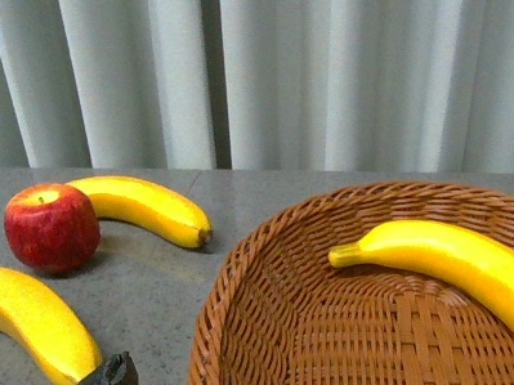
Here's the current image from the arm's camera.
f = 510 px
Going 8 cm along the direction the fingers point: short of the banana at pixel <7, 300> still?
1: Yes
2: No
1
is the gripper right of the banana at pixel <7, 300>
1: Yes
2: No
1
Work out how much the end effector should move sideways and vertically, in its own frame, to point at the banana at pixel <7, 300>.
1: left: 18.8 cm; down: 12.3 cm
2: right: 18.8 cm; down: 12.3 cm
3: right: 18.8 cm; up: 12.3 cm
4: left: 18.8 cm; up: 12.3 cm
1
